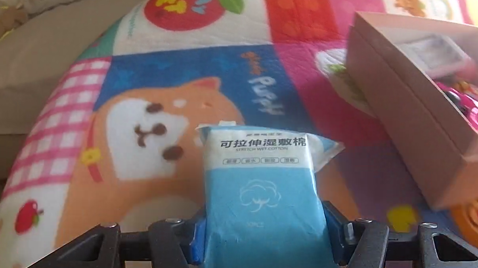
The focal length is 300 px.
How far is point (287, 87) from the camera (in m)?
0.292
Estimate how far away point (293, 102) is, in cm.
27.3
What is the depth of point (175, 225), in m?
0.100
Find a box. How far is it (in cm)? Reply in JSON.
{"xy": [456, 164], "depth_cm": 15.1}
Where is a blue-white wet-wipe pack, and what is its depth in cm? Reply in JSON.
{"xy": [266, 230], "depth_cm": 11.4}
